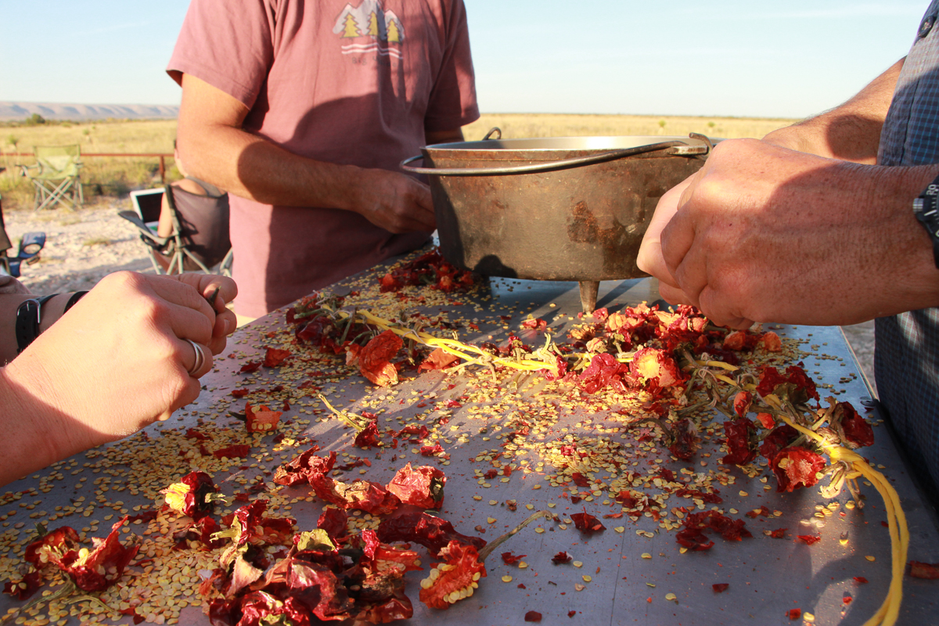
Depth reading at the spot at pixel (932,390)?
(A) 25 centimetres
(B) 54 centimetres
B
depth check: the spot at pixel (864,112) vs the spot at pixel (485,470), which is farther
(A) the spot at pixel (864,112)
(B) the spot at pixel (485,470)
A
Check which of the spot at pixel (813,304) and the cast iron pot is farther from the camera.
(A) the cast iron pot
(B) the spot at pixel (813,304)
A
